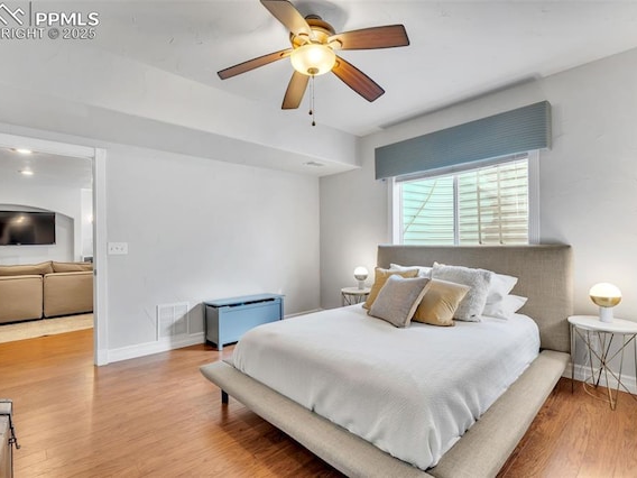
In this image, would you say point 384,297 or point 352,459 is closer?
point 352,459

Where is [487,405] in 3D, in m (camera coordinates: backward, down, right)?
(-1.77, 0.89, 0.90)

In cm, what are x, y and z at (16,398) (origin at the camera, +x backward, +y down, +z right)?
(-253, 123, -232)

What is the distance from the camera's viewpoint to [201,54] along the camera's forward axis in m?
2.57

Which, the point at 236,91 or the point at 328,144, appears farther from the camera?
the point at 328,144

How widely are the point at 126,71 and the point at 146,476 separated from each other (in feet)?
9.16

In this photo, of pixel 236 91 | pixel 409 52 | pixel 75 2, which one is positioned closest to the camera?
pixel 75 2

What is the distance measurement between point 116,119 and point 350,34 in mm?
2067

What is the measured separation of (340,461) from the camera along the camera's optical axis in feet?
4.84

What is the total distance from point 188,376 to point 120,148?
2.37 metres

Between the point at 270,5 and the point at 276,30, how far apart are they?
74cm

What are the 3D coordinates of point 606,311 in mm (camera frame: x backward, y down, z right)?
(-2439, 533, 2119)

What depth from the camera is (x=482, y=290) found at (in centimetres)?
270

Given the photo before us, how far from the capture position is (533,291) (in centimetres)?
291

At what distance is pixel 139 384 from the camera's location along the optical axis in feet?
9.21

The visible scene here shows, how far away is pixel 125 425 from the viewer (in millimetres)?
2173

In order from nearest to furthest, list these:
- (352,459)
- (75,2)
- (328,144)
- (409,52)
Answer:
(352,459) → (75,2) → (409,52) → (328,144)

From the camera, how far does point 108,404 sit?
2.46 m

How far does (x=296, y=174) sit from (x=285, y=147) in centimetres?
123

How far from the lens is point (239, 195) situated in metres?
4.31

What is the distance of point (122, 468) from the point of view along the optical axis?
1.76m

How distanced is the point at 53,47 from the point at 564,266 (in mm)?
4259

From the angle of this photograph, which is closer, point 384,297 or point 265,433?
point 265,433
